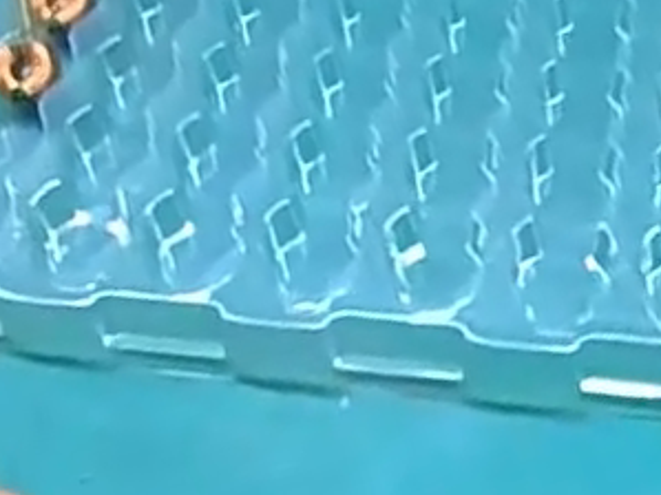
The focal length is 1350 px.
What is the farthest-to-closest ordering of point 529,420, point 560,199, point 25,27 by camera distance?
point 25,27, point 560,199, point 529,420

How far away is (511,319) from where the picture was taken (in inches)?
15.07

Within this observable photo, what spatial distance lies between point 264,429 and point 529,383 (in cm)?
7.9

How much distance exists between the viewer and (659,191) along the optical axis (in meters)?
0.400

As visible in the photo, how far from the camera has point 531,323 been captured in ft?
1.249

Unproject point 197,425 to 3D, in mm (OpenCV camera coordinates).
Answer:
(-39, 52, 399)

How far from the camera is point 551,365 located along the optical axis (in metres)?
0.373

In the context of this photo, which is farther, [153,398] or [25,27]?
[25,27]

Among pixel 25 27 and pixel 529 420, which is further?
pixel 25 27

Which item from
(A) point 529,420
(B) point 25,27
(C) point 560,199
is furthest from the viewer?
(B) point 25,27

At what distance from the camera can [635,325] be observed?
373mm

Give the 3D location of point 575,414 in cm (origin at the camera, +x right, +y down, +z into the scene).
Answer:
(6.8, 4.6, 37.2)

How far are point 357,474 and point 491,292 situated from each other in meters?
0.065

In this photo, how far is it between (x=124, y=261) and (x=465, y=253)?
103 mm

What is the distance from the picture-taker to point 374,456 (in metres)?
0.387

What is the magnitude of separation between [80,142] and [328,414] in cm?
12.6

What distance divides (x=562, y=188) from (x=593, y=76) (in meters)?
0.044

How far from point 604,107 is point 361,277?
99mm

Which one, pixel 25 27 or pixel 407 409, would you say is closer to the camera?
pixel 407 409

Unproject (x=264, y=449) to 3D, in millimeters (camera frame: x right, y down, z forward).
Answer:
(-19, 59, 395)

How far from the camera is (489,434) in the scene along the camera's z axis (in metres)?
0.379

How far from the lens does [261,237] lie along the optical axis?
410mm

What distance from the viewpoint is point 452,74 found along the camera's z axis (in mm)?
444
